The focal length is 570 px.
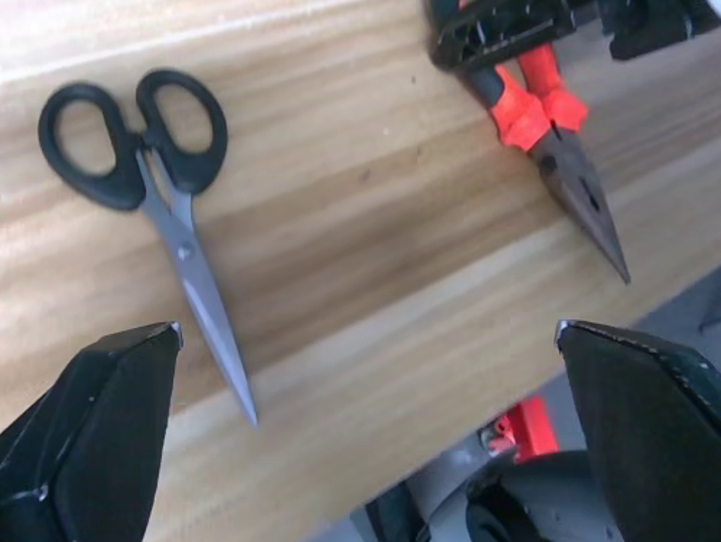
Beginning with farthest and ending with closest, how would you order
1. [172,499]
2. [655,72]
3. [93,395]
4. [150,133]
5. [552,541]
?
1. [552,541]
2. [655,72]
3. [150,133]
4. [172,499]
5. [93,395]

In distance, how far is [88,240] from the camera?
187 mm

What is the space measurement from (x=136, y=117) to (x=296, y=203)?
67 millimetres

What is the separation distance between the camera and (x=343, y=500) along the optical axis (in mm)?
188

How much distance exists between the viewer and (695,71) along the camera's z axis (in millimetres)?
334

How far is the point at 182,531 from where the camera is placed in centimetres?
16.8

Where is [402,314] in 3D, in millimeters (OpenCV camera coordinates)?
(16, 17, 218)

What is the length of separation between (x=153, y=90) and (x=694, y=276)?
25.2cm

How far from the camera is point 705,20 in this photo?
194 mm

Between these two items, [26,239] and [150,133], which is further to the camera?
[150,133]

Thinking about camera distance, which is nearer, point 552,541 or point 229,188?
point 229,188

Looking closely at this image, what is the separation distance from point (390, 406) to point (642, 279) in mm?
137

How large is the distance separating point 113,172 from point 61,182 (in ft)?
0.059

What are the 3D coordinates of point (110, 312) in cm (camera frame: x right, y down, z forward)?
(-8.2, 1.4, 18.1)

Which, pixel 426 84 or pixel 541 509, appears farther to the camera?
pixel 541 509

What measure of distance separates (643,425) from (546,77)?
0.222 meters

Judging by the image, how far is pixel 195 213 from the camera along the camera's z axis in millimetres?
204

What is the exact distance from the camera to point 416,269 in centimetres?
22.7

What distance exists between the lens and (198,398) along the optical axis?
18.2 centimetres

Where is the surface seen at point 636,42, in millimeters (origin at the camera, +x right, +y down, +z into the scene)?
(99, -82, 213)

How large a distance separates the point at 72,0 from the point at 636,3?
20.9cm

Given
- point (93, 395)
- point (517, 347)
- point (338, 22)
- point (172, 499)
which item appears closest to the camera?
point (93, 395)

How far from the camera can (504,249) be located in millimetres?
244
